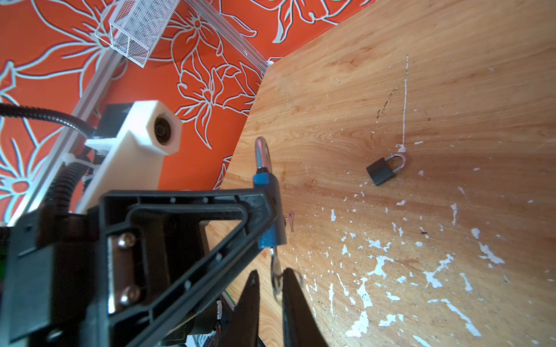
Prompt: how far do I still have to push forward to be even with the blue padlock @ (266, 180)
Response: 26 millimeters

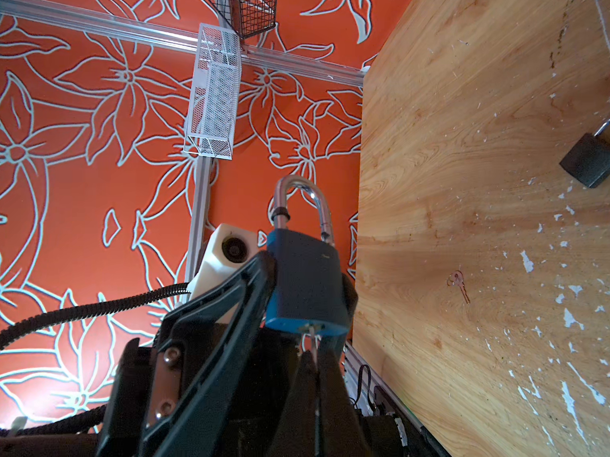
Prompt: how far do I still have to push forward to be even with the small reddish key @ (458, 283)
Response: 207 millimeters

